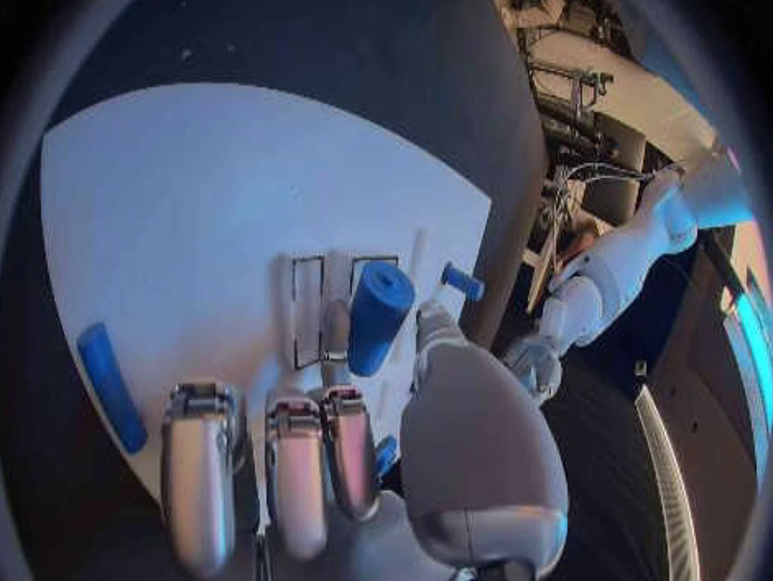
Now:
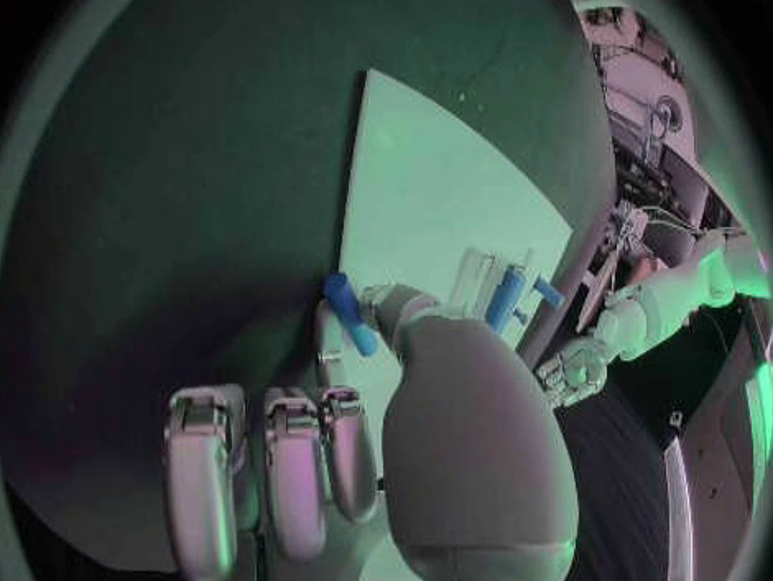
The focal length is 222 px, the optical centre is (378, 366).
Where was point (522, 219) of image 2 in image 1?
[388, 190]
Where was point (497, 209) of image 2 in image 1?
[321, 184]
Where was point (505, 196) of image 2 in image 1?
[334, 160]
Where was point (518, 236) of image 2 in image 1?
[389, 216]
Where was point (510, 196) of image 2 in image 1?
[347, 158]
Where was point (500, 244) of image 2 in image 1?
[351, 235]
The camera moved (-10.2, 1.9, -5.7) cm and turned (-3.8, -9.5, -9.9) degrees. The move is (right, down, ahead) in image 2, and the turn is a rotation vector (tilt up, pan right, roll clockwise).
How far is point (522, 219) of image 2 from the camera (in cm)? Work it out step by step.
Same point in image 1: (388, 190)
Lens distortion: too large to triangulate
Estimated depth ≈ 18.1 cm
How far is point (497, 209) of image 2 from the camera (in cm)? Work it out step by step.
Same point in image 1: (321, 184)
Lens distortion: too large to triangulate
Estimated depth ≈ 15.7 cm
